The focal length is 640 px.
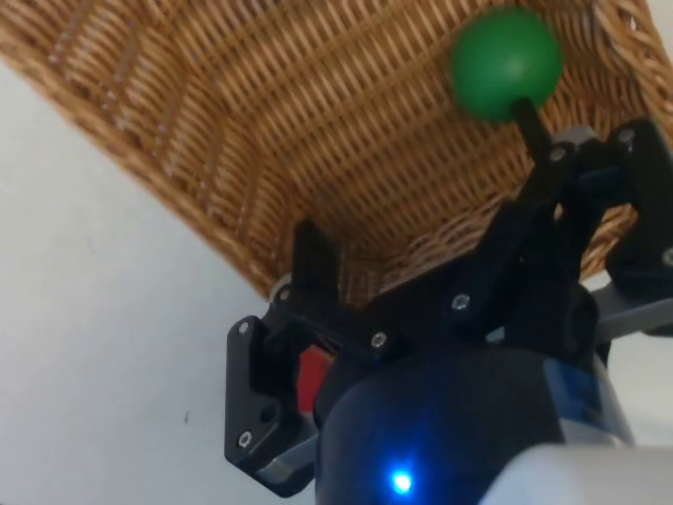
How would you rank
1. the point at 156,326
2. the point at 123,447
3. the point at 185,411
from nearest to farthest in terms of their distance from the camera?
the point at 156,326 → the point at 185,411 → the point at 123,447

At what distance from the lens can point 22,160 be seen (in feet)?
1.06

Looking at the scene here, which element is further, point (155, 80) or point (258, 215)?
point (258, 215)

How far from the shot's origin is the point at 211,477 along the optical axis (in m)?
0.54

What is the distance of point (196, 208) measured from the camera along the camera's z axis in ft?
0.86

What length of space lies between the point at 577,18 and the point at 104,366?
35.6cm

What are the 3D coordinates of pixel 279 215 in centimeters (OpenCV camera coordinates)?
(-2.8, -2.3, 30.2)

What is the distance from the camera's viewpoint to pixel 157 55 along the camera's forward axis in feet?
0.85

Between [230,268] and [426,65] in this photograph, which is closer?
[426,65]

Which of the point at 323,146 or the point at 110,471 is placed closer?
the point at 323,146

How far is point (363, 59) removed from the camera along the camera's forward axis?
27.0 cm

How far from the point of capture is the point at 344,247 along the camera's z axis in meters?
0.34

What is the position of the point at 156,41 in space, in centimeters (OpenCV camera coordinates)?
(-7.3, -8.9, 25.9)

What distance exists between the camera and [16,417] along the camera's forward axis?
47.7cm

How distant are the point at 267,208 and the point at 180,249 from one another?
0.09 meters

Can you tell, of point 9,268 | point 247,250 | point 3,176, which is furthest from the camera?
point 9,268

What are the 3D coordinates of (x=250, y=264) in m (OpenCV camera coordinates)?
(-0.039, 0.000, 0.283)

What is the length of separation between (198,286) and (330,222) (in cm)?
10.5

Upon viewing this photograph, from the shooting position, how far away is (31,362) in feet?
1.42

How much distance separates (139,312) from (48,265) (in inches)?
2.34

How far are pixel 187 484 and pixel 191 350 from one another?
0.18 m

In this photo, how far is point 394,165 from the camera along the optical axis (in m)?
0.30

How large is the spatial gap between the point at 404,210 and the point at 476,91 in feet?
0.31
